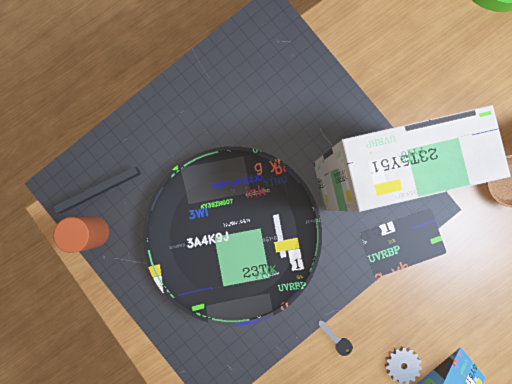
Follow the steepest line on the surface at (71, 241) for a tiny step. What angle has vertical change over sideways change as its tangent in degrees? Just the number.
0
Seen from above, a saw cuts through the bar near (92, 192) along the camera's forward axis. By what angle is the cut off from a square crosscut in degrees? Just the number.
26
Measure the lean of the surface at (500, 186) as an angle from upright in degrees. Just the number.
90
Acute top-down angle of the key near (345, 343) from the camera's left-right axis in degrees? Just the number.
47
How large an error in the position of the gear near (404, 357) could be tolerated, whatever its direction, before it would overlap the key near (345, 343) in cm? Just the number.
3.9
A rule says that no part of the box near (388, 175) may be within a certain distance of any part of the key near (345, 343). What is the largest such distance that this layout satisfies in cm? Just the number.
12.2
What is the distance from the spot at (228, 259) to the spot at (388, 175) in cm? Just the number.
23.3
